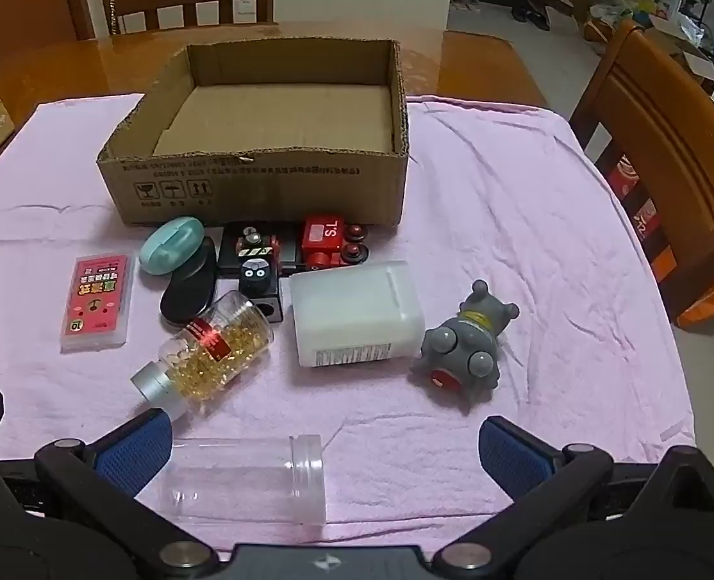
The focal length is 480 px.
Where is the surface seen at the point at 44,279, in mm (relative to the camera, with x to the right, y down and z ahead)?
(-274, -12, 355)

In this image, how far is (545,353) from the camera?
33.3 centimetres

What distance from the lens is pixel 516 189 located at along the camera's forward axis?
0.445 meters

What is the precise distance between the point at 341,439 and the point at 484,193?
272mm

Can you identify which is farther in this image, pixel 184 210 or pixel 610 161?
pixel 610 161

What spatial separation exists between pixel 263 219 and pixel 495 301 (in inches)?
7.83

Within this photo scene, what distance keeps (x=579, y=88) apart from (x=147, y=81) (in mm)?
2417

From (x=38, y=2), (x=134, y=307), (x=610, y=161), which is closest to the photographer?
(x=134, y=307)

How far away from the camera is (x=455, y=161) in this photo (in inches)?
18.44

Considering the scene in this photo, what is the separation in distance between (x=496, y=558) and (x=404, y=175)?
32.7cm

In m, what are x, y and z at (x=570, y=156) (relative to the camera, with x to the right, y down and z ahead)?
(0.244, -0.153, 0.489)

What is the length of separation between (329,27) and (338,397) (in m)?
0.635

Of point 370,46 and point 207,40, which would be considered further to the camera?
point 207,40

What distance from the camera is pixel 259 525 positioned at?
0.252 metres

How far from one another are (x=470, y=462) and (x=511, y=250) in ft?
0.623

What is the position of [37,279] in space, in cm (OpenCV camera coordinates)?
(-28.2, -1.1, 35.5)

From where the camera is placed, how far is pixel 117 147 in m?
0.366

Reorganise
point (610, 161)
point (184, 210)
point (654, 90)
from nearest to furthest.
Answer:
point (184, 210), point (654, 90), point (610, 161)

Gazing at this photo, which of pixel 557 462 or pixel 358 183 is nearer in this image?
pixel 557 462

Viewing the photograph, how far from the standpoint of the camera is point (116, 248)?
38.0 cm

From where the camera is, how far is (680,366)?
0.332 m

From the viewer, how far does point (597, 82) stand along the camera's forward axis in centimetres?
59.4

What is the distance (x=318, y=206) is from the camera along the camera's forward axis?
0.381 meters
